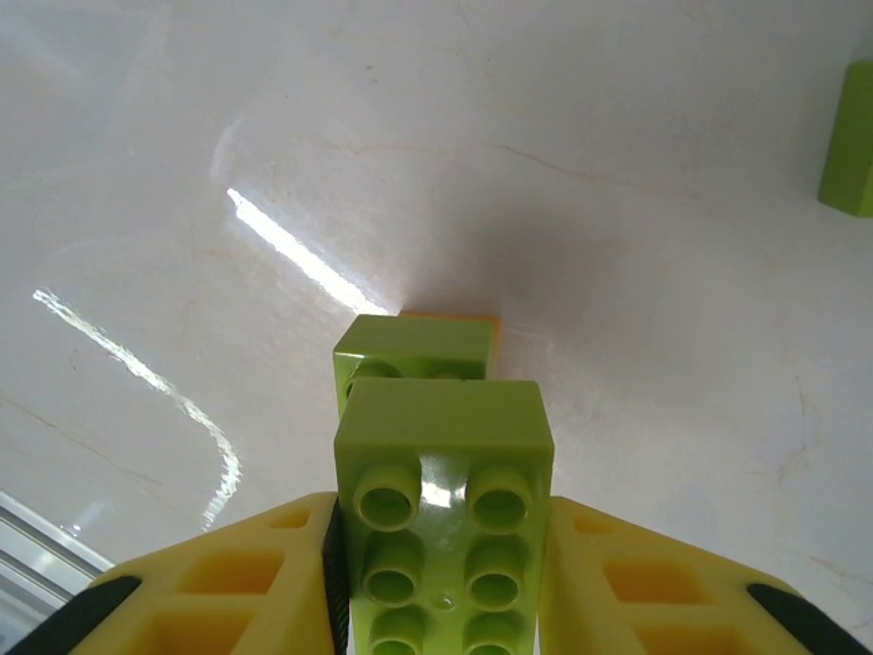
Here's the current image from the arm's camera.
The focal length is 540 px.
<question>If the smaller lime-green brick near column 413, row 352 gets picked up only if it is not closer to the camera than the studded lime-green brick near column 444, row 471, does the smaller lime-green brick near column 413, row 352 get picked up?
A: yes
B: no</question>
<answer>A: yes</answer>
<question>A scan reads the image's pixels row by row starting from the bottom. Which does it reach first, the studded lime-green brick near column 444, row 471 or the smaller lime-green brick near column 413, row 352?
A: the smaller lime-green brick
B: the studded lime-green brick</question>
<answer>B: the studded lime-green brick</answer>
